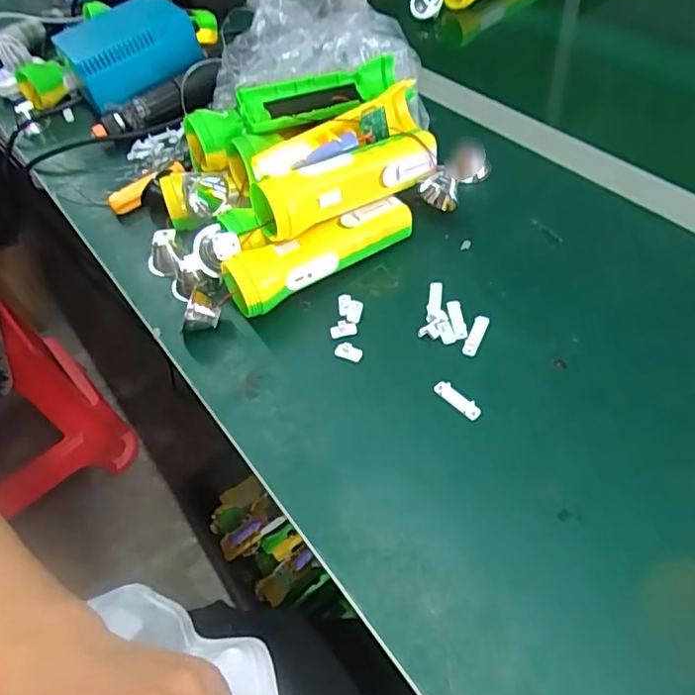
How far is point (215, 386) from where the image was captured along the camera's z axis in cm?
44.3

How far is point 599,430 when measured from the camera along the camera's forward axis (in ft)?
1.240

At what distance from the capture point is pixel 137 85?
0.683 m

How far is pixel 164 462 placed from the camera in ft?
4.423

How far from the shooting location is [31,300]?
62.59 inches

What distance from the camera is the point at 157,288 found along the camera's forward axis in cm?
51.6

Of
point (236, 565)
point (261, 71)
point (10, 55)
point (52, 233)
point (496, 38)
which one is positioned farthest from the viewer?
point (52, 233)

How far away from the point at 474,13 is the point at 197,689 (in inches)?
35.90

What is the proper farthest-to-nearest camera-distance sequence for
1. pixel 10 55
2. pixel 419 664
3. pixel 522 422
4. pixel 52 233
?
pixel 52 233 > pixel 10 55 > pixel 522 422 > pixel 419 664

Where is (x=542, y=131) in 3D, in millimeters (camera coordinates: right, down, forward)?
(212, -235, 616)

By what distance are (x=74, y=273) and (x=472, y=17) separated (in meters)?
1.152

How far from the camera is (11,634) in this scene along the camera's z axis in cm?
25.1

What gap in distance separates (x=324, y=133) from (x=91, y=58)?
361 mm

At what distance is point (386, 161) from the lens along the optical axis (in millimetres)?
489

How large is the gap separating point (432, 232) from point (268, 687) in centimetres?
39.2

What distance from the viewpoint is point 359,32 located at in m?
0.638

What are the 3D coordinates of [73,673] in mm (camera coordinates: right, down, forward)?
(-109, 130, 233)

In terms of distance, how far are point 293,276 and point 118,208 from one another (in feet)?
0.813

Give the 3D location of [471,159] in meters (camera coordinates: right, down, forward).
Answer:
(0.124, -0.187, 0.566)

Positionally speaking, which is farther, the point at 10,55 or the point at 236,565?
the point at 236,565

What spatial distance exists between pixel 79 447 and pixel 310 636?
90.1 cm

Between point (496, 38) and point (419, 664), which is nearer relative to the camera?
point (419, 664)

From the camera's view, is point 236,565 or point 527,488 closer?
point 527,488
